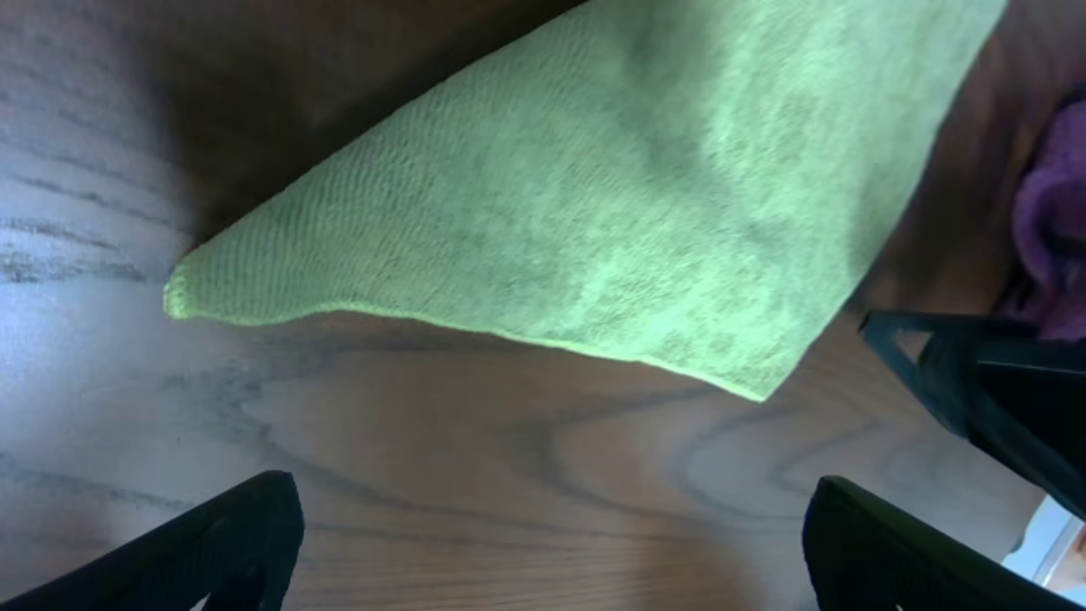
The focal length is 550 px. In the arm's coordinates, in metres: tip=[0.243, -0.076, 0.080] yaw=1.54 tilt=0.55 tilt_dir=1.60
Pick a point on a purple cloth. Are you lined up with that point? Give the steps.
Purple cloth: pixel (1046, 302)
Going straight down, the gripper lands at: (391, 315)
Gap right in the picture ≈ 0.429 m
Gap up in the picture ≈ -0.075 m, ignoring height (the point only appears above the landing spot because of the viewpoint)
Picture right, in the arm's axes = (cos(yaw), sin(yaw)) = (cos(1.54), sin(1.54)) = (0.031, 1.000)
Picture up, in the arm's axes = (-sin(yaw), cos(yaw)) = (-1.000, 0.031)
Move = gap right · picture right + gap up · picture up = 0.429 · (0.031, 1.000) + (-0.075) · (-1.000, 0.031) = (0.088, 0.427) m
Goal = tip + move = (0.243, -0.076) + (0.088, 0.427) = (0.331, 0.351) m
Distance to move = √(0.088² + 0.427²) = 0.436 m
Lined up (within 0.02 m)? 0.436 ≥ 0.02, so no
